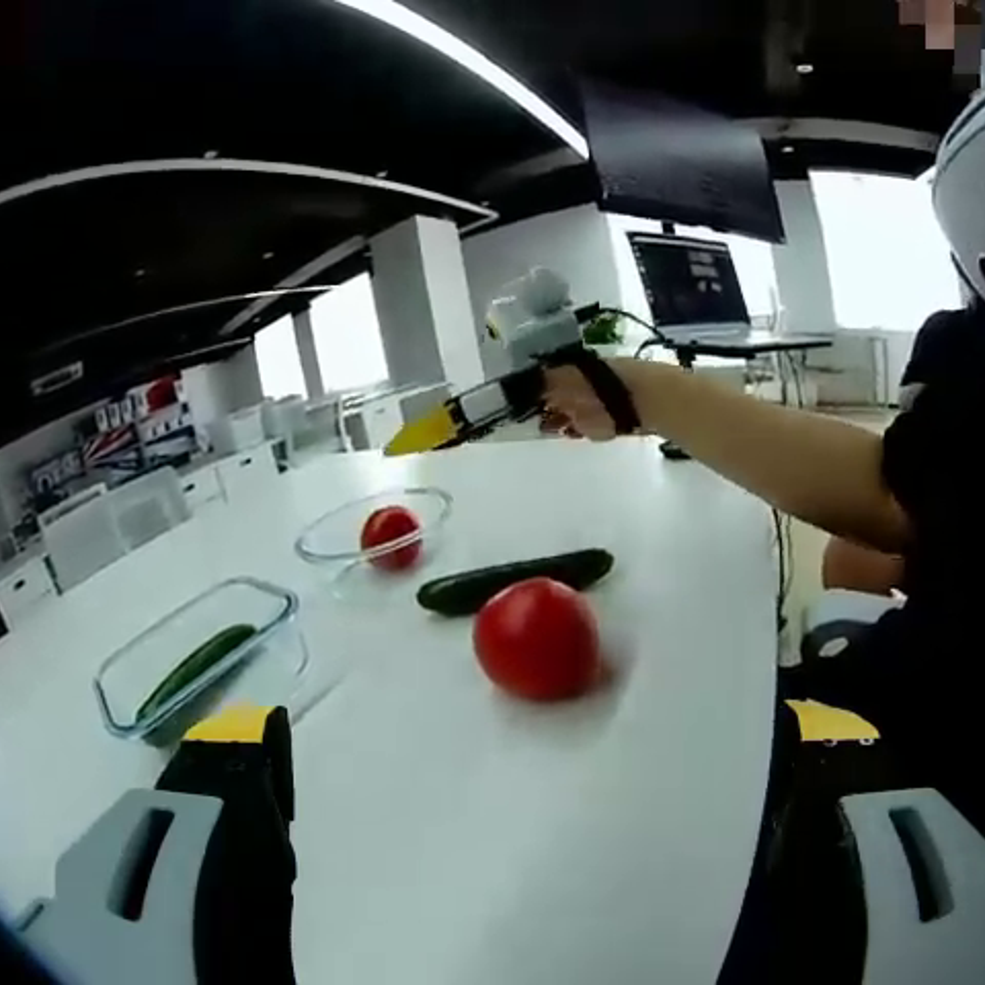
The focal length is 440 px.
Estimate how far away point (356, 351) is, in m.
4.942
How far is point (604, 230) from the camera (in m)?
3.964
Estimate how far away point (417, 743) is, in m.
0.228
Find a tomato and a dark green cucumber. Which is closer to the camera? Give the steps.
Tomato: pixel (532, 635), depth ≈ 23.0 cm
Dark green cucumber: pixel (460, 594), depth ≈ 34.9 cm
Comparison: 23.0 < 34.9
Closer to the camera: tomato
